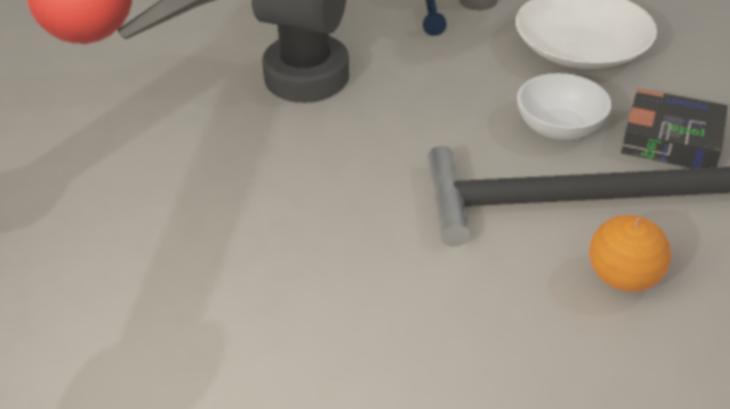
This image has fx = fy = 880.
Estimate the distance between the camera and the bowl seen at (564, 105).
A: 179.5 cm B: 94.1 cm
B
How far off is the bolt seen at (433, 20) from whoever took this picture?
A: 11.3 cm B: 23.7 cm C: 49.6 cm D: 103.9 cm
D
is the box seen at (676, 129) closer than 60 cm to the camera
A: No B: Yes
A
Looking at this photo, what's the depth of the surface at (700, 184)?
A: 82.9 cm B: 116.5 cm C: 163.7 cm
A
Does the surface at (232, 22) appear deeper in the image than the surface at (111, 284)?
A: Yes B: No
A
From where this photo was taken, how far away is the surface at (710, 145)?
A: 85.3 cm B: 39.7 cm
A
